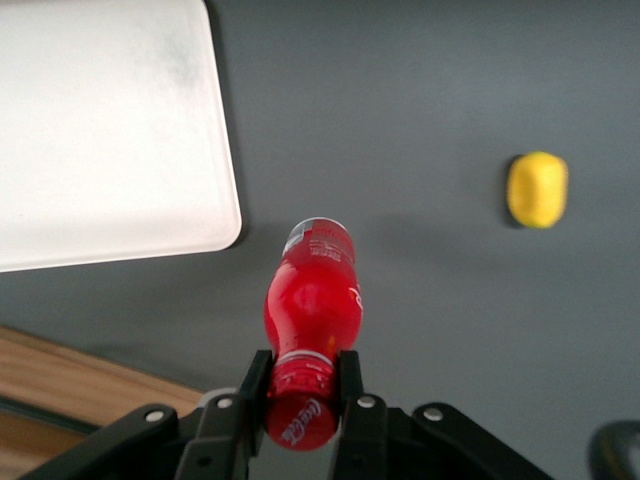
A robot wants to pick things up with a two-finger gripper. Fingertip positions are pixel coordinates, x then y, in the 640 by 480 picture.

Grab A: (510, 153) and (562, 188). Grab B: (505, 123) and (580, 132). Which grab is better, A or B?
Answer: A

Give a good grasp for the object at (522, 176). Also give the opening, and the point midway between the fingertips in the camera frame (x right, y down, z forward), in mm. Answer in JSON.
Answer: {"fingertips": [[527, 228], [537, 146]], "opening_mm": 90, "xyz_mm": [224, -56, 413]}

